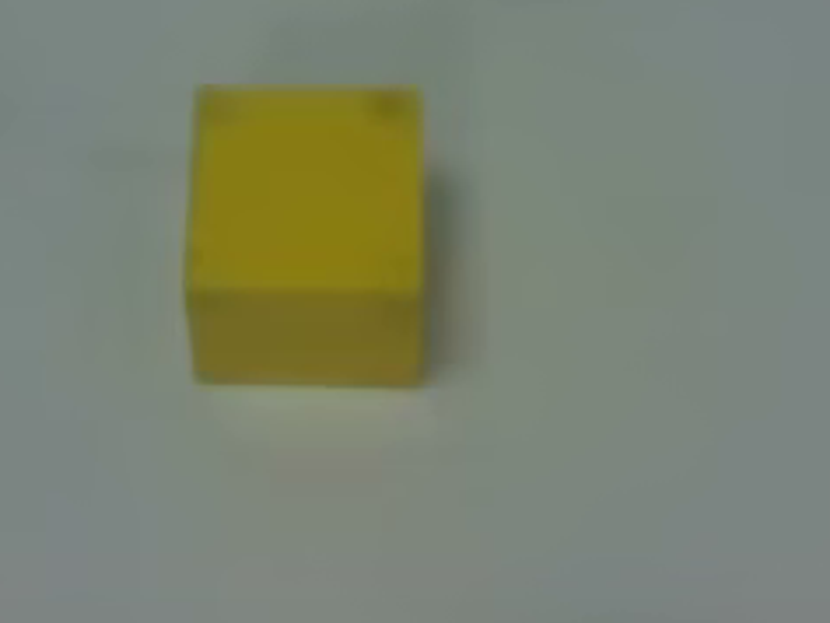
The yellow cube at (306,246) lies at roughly 35.2 cm from the camera.
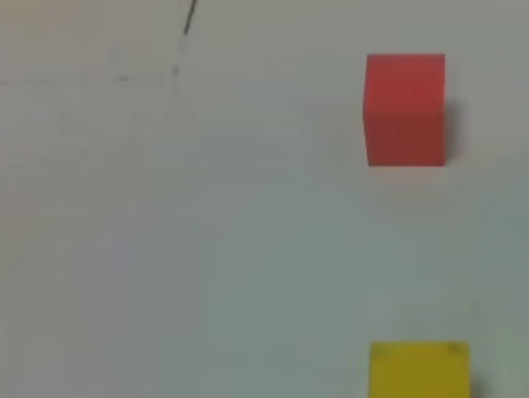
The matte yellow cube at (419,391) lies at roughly 35.7 cm from the camera.
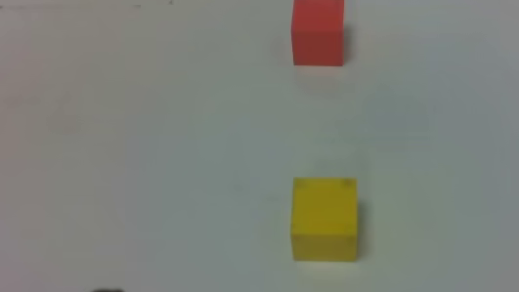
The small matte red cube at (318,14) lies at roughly 45.5 cm from the camera.
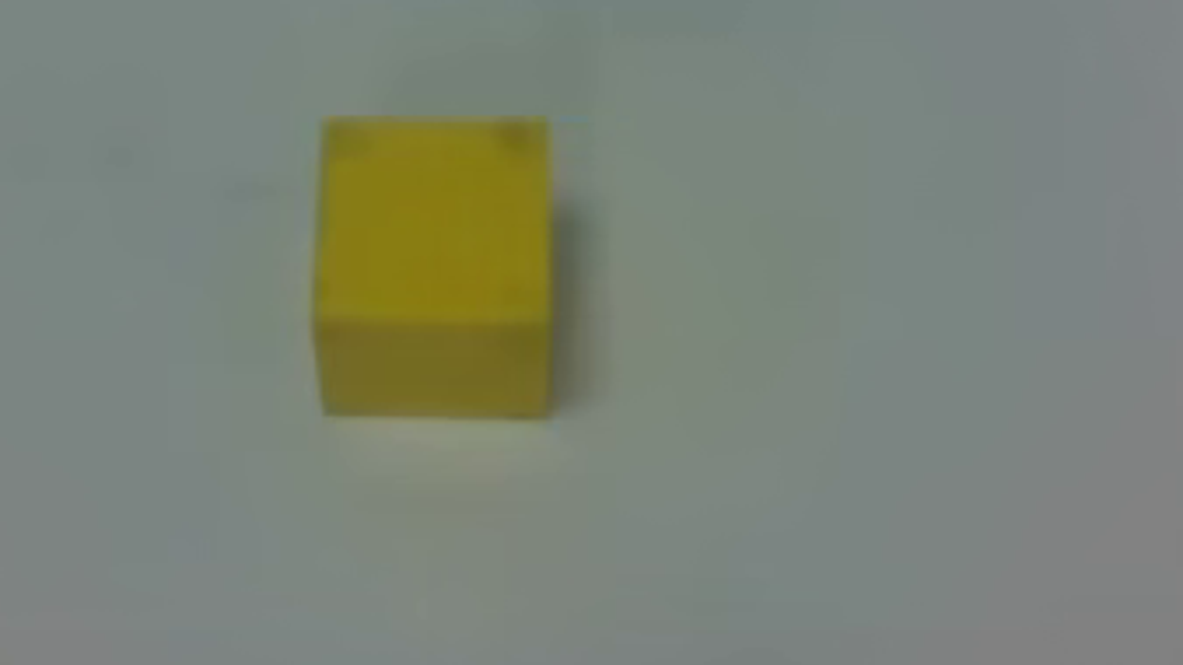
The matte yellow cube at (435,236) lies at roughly 35.6 cm from the camera.
